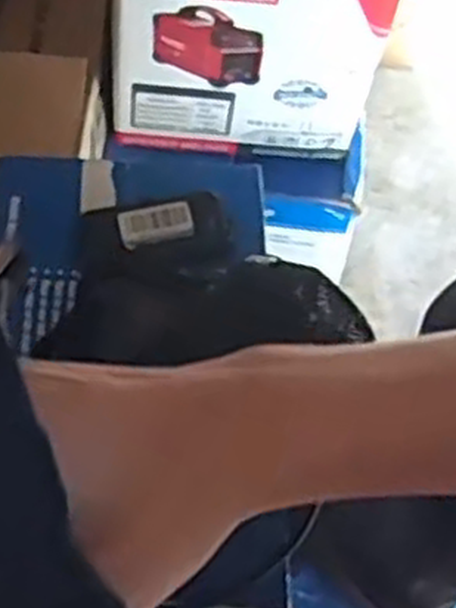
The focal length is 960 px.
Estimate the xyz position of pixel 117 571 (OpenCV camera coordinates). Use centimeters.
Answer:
(-2.8, 6.5, 24.9)

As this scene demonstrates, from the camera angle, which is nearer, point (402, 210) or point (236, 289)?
point (236, 289)

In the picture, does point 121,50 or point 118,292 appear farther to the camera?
point 121,50

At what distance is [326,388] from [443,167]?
108.6 cm

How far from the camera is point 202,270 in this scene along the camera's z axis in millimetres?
662

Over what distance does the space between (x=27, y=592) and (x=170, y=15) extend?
0.619 meters

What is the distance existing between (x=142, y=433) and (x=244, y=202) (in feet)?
1.423

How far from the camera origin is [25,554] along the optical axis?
22.3 centimetres

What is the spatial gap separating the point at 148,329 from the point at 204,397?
0.380 meters

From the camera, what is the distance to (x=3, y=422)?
221 mm

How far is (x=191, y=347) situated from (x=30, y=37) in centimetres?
44.5

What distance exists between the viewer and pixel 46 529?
0.224 metres

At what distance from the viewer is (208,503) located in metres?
0.278

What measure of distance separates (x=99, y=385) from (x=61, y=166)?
1.504ft

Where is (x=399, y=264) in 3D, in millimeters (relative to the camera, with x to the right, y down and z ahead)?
(212, -51, 1233)

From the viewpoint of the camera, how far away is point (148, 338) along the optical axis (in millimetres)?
666

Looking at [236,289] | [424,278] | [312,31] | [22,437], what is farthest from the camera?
[424,278]

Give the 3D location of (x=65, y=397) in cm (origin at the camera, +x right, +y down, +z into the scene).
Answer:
(-4.4, 2.5, 26.3)

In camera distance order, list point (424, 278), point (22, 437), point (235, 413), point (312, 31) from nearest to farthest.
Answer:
point (22, 437)
point (235, 413)
point (312, 31)
point (424, 278)

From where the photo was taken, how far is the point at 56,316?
2.166 feet

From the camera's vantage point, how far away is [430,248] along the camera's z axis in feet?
4.114

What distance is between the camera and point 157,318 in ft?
2.181

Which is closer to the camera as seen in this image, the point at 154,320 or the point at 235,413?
the point at 235,413
